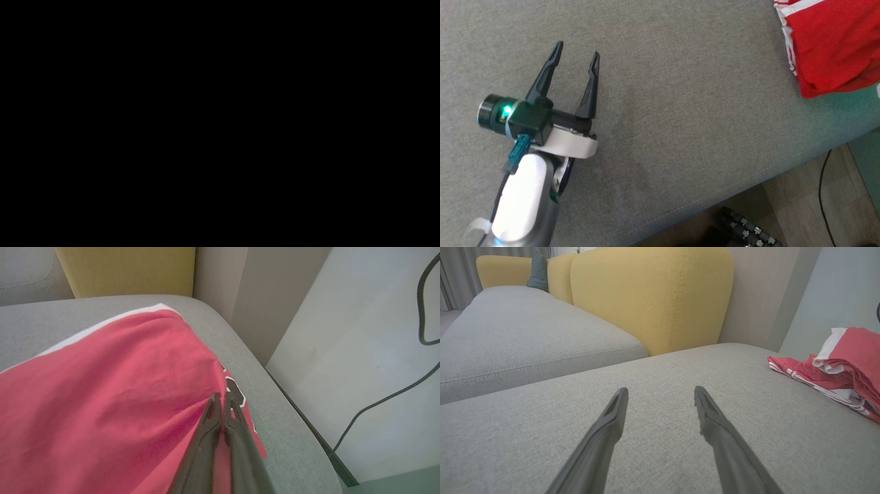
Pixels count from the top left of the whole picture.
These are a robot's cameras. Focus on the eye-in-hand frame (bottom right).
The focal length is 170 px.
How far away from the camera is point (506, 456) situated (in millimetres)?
133

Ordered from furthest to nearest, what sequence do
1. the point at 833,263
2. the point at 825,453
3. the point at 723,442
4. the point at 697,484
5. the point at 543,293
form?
the point at 543,293 → the point at 833,263 → the point at 825,453 → the point at 697,484 → the point at 723,442

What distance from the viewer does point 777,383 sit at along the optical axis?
0.296 m

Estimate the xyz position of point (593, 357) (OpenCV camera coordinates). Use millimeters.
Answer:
(-179, -52, 450)

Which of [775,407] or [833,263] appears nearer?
[775,407]

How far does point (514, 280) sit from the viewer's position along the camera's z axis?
186.9 cm

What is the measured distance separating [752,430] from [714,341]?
56.8 centimetres

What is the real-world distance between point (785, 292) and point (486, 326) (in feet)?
3.079

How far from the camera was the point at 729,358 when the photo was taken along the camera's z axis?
0.387 meters

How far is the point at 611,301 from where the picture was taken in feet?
2.519

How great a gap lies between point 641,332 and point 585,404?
1.592 feet

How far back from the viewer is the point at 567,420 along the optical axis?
0.175 metres

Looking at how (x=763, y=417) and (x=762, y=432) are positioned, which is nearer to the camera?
(x=762, y=432)

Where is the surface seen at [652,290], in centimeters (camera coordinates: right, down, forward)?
(-2.2, -28.2, 54.1)

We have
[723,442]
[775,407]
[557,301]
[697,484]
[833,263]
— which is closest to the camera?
[723,442]

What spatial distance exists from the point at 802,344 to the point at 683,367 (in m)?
0.726

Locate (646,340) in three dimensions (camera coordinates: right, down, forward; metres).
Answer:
(-0.052, -0.141, 0.629)

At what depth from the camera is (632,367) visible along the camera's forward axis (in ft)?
1.024

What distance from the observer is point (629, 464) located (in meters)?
0.136

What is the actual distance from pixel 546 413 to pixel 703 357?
311 millimetres

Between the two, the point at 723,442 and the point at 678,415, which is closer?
the point at 723,442

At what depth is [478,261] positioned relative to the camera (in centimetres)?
169.6

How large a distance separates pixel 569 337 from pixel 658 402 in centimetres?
39.1
